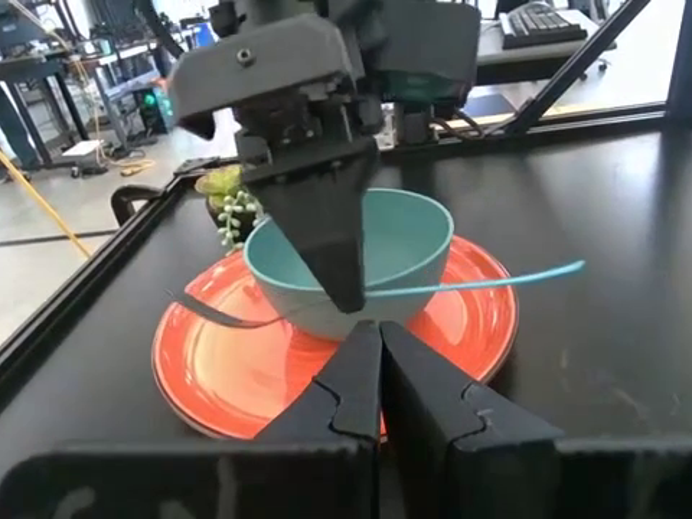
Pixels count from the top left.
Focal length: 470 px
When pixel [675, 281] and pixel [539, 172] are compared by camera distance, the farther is pixel [539, 172].
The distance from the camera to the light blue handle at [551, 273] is 13.6 inches.
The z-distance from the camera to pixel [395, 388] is 3.3 inches.
